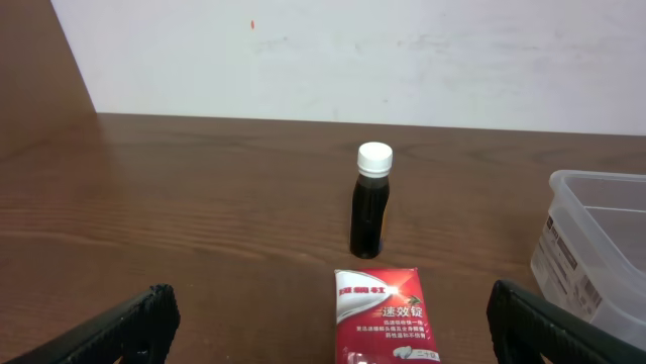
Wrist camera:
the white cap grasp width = 0.029 m
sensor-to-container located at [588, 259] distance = 0.229 m
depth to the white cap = 0.281 m
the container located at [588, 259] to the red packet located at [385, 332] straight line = 0.153 m
